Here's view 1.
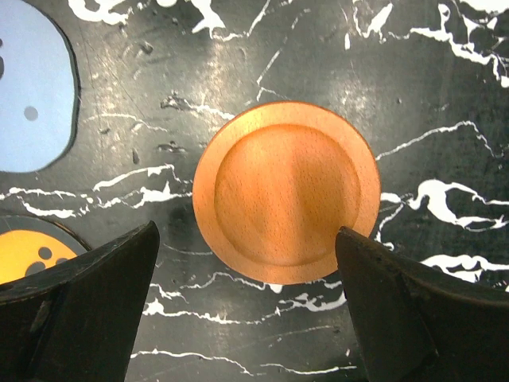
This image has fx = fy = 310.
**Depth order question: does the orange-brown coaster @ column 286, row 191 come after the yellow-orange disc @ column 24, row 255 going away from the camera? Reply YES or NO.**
NO

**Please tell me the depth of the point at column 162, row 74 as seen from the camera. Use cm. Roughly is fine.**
approximately 15 cm

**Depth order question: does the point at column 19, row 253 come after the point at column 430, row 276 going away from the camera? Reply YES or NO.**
YES

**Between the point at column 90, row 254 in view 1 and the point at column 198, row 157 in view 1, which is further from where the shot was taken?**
the point at column 198, row 157 in view 1

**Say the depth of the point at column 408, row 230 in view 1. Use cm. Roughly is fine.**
approximately 16 cm

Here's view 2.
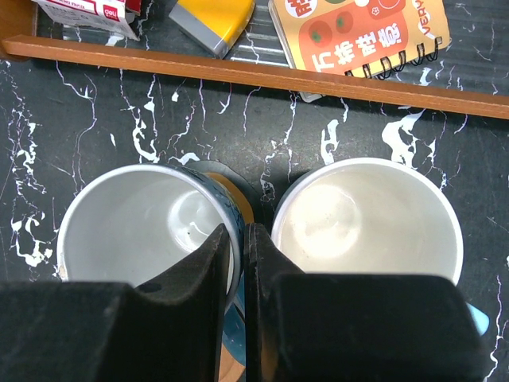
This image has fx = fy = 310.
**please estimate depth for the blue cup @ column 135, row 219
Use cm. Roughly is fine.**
approximately 17 cm

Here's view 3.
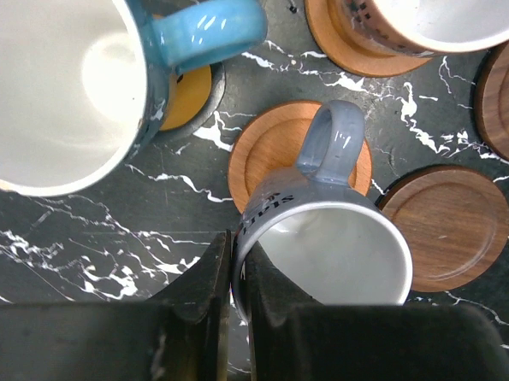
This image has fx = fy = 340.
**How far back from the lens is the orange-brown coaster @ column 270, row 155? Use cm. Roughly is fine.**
approximately 21 cm

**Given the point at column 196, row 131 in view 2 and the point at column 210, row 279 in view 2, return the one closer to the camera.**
the point at column 210, row 279 in view 2

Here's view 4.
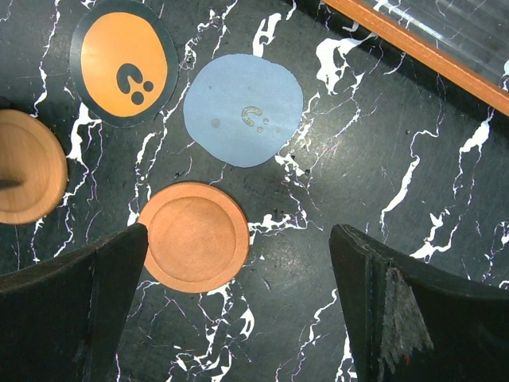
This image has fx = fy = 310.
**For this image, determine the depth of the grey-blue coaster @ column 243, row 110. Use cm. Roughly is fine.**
approximately 24 cm

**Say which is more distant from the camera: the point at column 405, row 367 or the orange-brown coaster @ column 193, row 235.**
the orange-brown coaster @ column 193, row 235

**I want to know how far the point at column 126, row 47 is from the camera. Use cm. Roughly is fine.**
approximately 23 cm

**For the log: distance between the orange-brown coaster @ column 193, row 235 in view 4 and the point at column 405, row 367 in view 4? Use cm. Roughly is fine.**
approximately 19 cm

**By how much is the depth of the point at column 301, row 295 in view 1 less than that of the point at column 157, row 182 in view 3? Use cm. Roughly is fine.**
5 cm

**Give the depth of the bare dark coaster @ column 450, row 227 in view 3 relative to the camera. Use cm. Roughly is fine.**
approximately 22 cm

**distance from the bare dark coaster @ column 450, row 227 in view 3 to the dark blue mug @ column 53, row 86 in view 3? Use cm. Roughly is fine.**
approximately 24 cm

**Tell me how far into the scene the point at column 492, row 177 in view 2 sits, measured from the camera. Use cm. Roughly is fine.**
approximately 23 cm

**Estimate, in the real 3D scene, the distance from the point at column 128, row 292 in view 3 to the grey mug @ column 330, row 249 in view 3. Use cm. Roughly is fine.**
approximately 16 cm

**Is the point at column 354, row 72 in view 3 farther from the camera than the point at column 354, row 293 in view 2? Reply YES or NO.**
YES

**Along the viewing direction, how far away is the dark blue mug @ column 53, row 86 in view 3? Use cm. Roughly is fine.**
approximately 15 cm

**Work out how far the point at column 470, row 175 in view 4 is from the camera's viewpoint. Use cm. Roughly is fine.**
approximately 24 cm

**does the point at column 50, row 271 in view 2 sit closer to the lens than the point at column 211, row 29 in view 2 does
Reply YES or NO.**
NO

